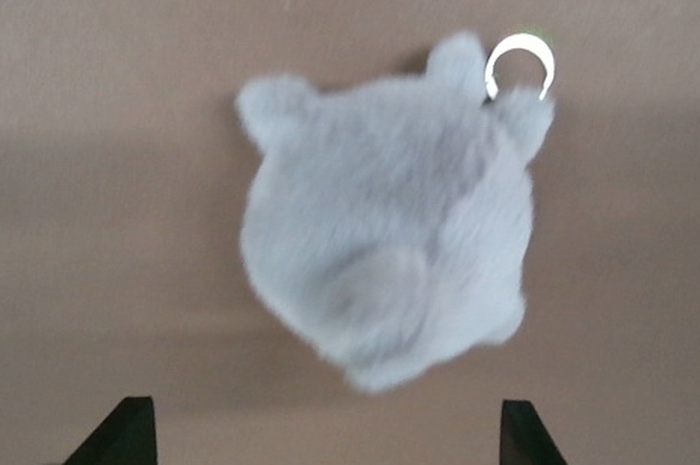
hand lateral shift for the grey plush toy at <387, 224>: 1.7 centimeters to the right
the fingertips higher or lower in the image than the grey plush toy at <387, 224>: lower
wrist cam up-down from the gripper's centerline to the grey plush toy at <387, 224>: 5.9 centimeters up
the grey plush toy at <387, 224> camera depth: 15.9 centimeters
